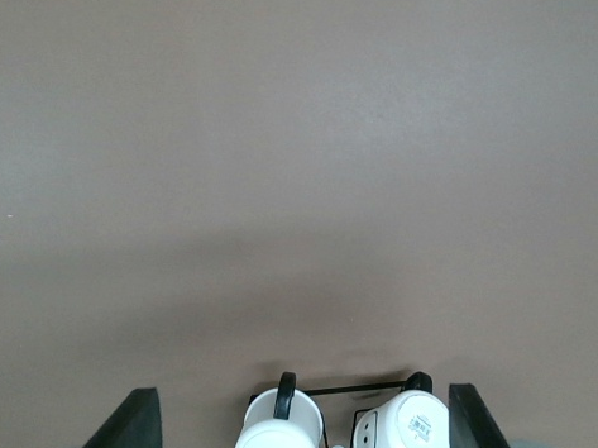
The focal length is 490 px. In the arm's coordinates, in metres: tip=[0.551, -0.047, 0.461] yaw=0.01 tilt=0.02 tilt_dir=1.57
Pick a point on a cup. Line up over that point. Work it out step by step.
Cup: at (280, 438)
Going straight down, the gripper lands at: (326, 227)
Offset right in the picture ≈ -0.049 m
Offset up in the picture ≈ -0.202 m
Picture right, in the arm's axes = (cos(yaw), sin(yaw)) = (cos(0.01), sin(0.01)) = (1.000, 0.010)
Picture up, in the arm's axes = (-sin(yaw), cos(yaw)) = (-0.010, 1.000)
Move = offset right · picture right + offset up · picture up = -0.049 · (1.000, 0.010) + (-0.202) · (-0.010, 1.000) = (-0.047, -0.202) m
Goal = tip + move = (0.551, -0.047) + (-0.047, -0.202) = (0.504, -0.249) m
Distance to move = √((-0.047)² + (-0.202)²) = 0.207 m
Lined up before moving (within 0.02 m)? 0.207 ≥ 0.02, so no
